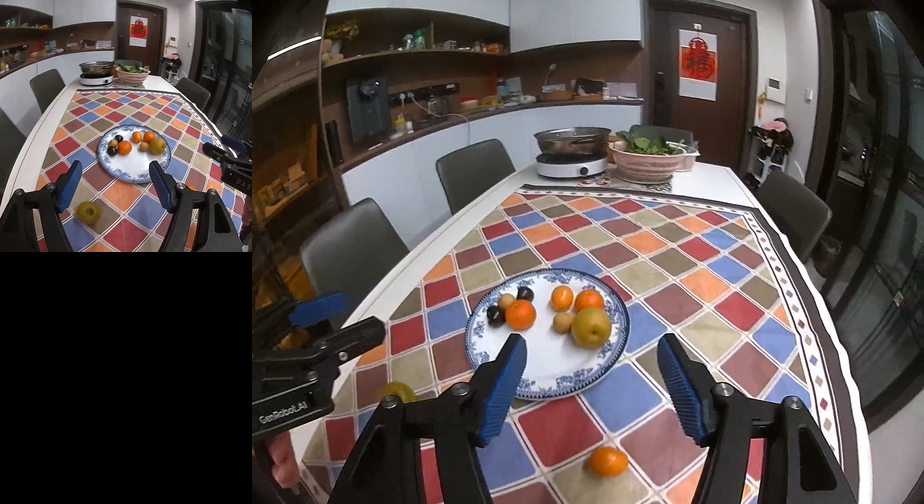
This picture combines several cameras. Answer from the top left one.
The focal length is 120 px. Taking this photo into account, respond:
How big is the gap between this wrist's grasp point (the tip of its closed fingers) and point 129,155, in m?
0.208

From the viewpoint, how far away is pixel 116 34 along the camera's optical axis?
1.686 m

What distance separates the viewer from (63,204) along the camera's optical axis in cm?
5.9

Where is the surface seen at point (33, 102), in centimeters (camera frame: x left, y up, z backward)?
(94.1, 25.7, -93.8)

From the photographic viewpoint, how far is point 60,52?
59.73 inches

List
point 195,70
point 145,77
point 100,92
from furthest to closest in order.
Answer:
point 195,70
point 145,77
point 100,92

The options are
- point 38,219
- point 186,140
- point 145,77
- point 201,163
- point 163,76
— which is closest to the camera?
point 38,219

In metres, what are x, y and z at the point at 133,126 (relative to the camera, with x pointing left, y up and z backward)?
(-0.029, 0.000, -0.424)

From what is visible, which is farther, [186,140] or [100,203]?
[186,140]

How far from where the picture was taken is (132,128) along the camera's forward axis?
416 mm

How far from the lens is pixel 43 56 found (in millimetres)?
1089

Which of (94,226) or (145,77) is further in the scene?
(145,77)

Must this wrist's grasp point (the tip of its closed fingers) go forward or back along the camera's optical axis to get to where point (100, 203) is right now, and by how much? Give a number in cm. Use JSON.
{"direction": "forward", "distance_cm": 8.9}

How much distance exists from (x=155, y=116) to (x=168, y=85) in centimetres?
59.7

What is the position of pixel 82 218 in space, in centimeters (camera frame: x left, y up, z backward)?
(7.5, -16.7, -15.6)

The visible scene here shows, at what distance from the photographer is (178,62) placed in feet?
5.900

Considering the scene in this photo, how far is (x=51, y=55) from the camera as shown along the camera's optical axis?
1252 millimetres

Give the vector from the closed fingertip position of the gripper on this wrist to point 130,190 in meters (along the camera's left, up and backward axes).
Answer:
(-0.025, -0.109, -0.123)

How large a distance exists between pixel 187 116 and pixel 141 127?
0.299 meters

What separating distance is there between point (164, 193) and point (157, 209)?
198 mm

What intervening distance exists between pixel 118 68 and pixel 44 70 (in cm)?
98.7

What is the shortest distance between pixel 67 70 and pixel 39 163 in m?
1.884

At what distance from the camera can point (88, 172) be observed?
0.278 metres

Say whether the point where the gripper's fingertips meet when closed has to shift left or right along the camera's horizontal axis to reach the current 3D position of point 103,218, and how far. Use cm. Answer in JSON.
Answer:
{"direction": "left", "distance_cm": 3.0}

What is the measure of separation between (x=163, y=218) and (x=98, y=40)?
231.2cm

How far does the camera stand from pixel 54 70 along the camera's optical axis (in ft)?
2.596

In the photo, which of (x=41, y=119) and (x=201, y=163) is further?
(x=41, y=119)
